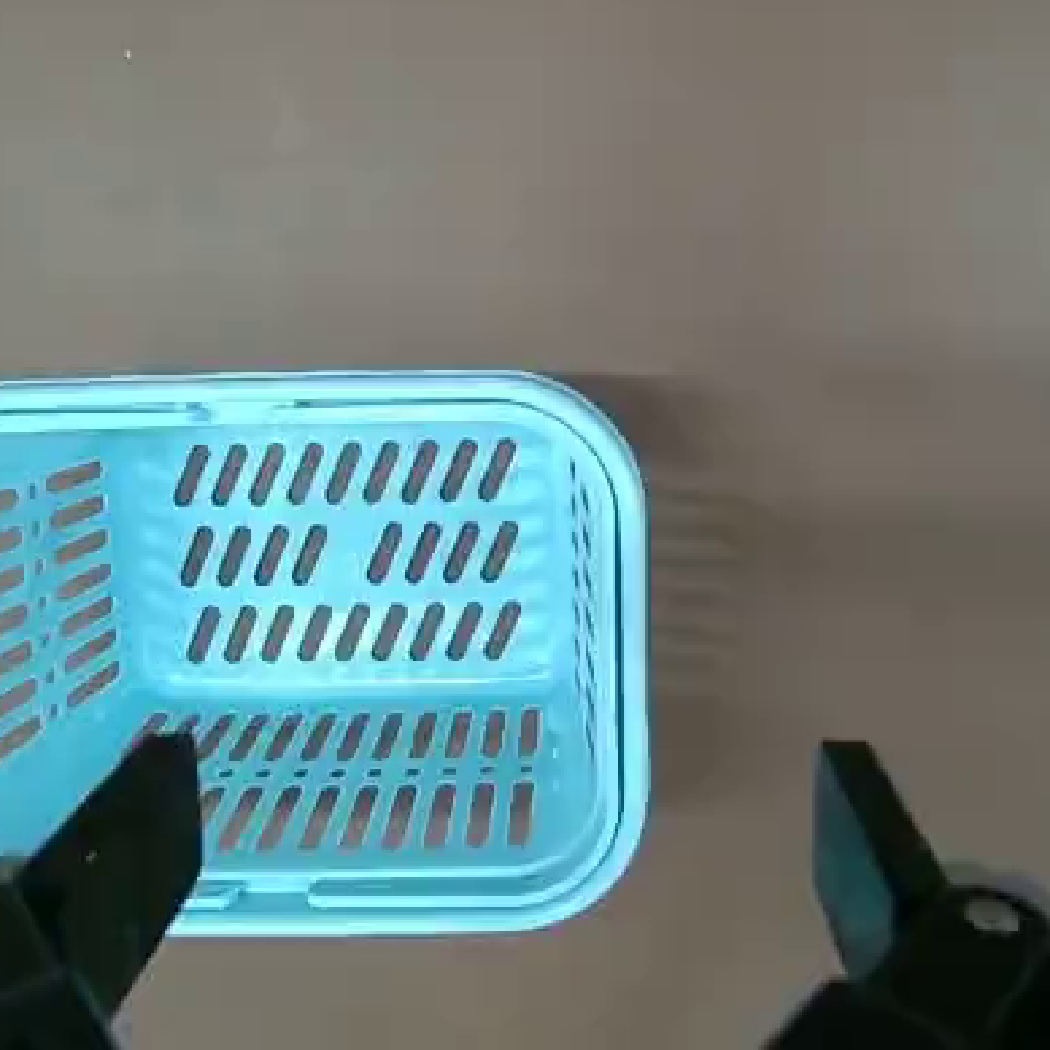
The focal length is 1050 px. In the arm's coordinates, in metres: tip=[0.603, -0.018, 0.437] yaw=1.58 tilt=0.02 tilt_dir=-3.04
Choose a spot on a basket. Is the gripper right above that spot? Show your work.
Basket: pixel (605, 565)
Spot straight below the gripper: (569, 426)
Offset right in the picture ≈ 0.018 m
Offset up in the picture ≈ -0.037 m
Picture right, in the arm's axes = (cos(yaw), sin(yaw)) = (cos(1.58), sin(1.58)) = (-0.009, 1.000)
Picture up, in the arm's axes = (-sin(yaw), cos(yaw)) = (-1.000, -0.009)
Move = offset right × picture right + offset up × picture up = 0.018 × (-0.009, 1.000) + (-0.037) × (-1.000, -0.009) = (0.037, 0.018) m
Target = tip + move = (0.603, -0.018) + (0.037, 0.018) = (0.640, 0.000) m
Length of the move = √(0.037² + 0.018²) = 0.041 m
Lined up (within 0.02 m)? 0.041 ≥ 0.02, so no
